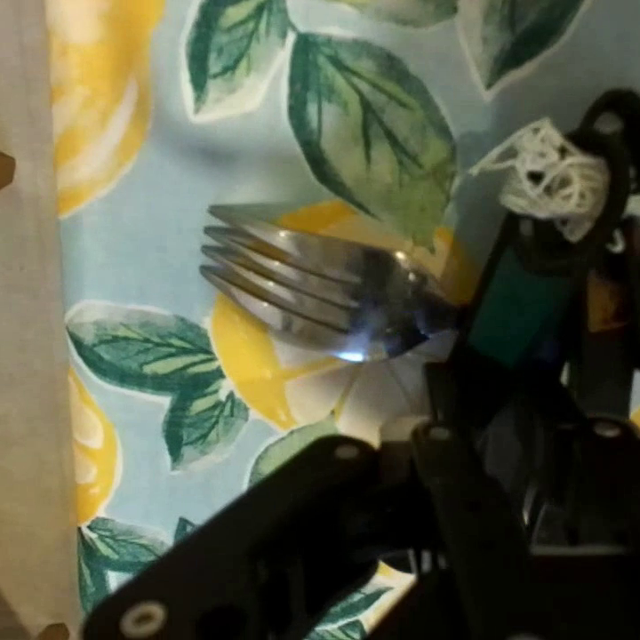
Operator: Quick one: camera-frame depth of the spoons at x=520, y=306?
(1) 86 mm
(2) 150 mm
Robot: 2
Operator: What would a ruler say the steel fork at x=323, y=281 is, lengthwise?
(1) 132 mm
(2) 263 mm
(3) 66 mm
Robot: 3
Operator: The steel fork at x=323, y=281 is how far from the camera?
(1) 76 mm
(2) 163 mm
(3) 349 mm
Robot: 2
